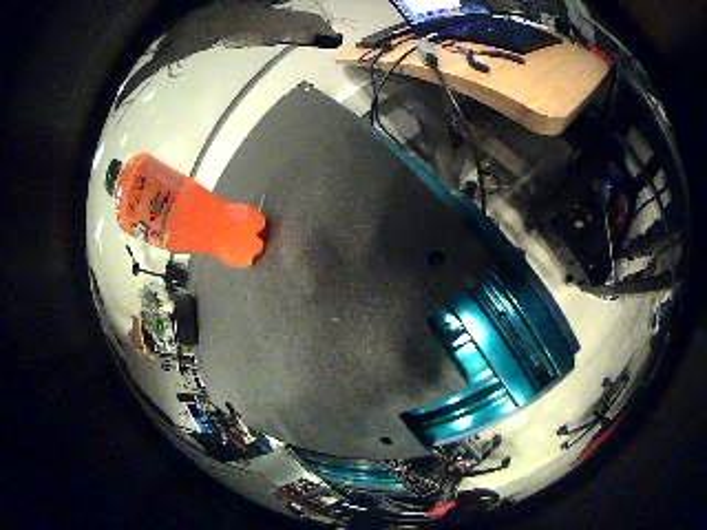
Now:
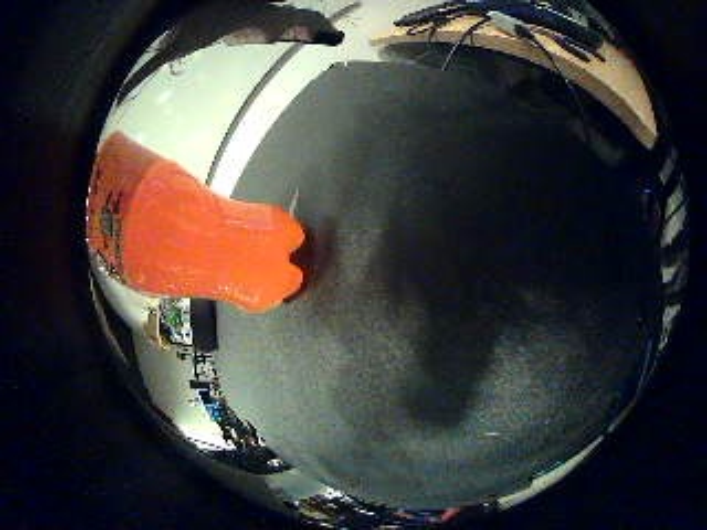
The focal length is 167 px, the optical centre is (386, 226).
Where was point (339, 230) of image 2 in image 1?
[283, 217]
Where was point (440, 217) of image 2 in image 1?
[323, 207]
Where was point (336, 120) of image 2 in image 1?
[292, 142]
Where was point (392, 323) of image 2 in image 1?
[299, 261]
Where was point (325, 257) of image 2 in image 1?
[275, 233]
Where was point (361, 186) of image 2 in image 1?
[296, 192]
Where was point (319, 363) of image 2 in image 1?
[268, 297]
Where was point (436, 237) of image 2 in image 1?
[320, 217]
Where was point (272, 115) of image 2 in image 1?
[248, 122]
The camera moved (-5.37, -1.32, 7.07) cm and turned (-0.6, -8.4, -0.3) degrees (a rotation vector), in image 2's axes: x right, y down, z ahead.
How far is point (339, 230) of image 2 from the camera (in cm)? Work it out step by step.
Same point in image 1: (283, 217)
Lens distortion: too large to triangulate
Depth by eye ≈ 9.6 cm
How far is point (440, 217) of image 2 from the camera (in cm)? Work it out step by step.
Same point in image 1: (323, 207)
Lens distortion: small
Corrected for the turn = (323, 207) rotated by (0.6, 8.4, 0.3) degrees = (350, 206)
Shift in x = 350 − 440 = -90 px
Pixels from centre = 350 − 386 = -36 px
Depth = (focal length × move right − pixels from centre × move ahead) / shift = (167 × (-5.37) − (-36) × 7.07) / (-90) = (-896.79 − (-254.52)) / (-90) = -642.27 / (-90) = 7.1 cm
